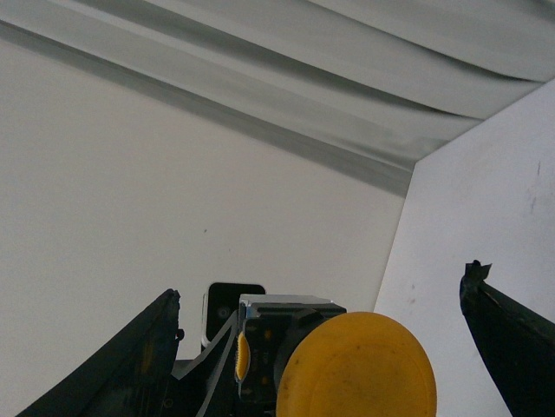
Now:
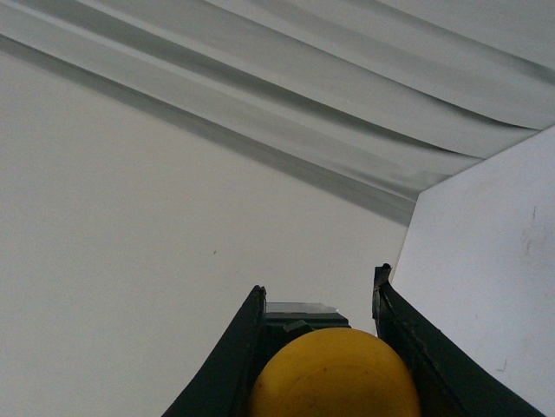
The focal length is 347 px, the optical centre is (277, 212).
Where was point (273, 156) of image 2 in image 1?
[264, 129]
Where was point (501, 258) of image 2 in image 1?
[504, 219]
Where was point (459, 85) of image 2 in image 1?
[459, 34]
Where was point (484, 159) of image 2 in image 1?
[483, 120]
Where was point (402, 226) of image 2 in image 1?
[399, 197]
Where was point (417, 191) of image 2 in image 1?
[413, 160]
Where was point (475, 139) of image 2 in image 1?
[475, 97]
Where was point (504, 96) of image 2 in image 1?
[507, 45]
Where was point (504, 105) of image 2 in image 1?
[507, 55]
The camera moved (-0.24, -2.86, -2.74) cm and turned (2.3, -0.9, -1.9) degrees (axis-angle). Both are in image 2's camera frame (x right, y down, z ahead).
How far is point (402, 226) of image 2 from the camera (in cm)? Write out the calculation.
Same point in image 1: (399, 197)
Lens distortion: small
Without the rotation = (399, 197) rotated by (-2.3, 0.9, 1.9) degrees = (405, 215)
Disparity in y = 215 - 226 = -11 px
Pixels from centre = 215 - 212 = 3 px
Depth = (focal length · move down - pixels from centre · move ahead) / disparity = (347 · (-2.86) - 3 · (-2.74)) / (-11) = (-992.42 - (-8.22)) / (-11) = -984.2 / (-11) = 89.5 cm
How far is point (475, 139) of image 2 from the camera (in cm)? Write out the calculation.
Same point in image 1: (475, 97)
Lens distortion: small
Without the rotation = (475, 97) rotated by (-2.3, 0.9, 1.9) degrees = (483, 118)
Disparity in y = 118 - 139 = -21 px
Pixels from centre = 118 - 212 = -94 px
Depth = (focal length · move down - pixels from centre · move ahead) / disparity = (347 · (-2.86) - (-94) · (-2.74)) / (-21) = (-992.42 - 257.56) / (-21) = -1249.98 / (-21) = 59.5 cm
